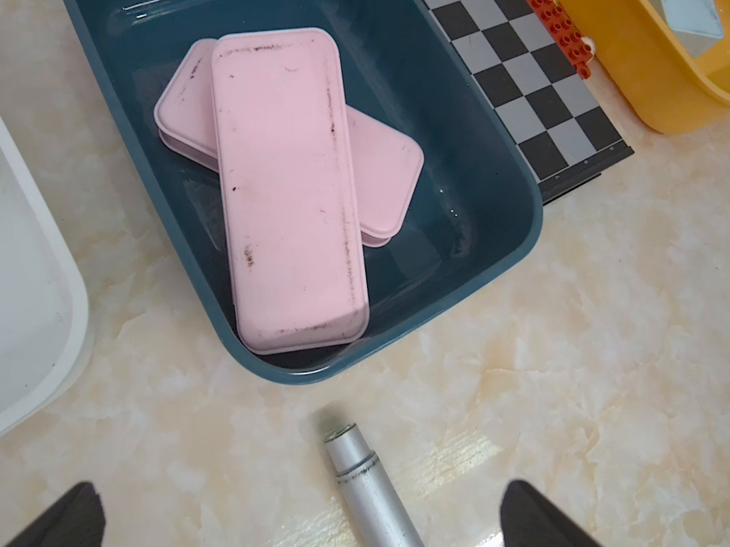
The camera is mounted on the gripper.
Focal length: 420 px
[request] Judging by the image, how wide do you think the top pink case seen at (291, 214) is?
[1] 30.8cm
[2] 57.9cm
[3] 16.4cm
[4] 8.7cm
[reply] 4
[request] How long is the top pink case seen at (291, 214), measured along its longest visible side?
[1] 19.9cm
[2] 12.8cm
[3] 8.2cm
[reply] 1
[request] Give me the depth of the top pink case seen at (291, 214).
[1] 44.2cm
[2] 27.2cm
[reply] 2
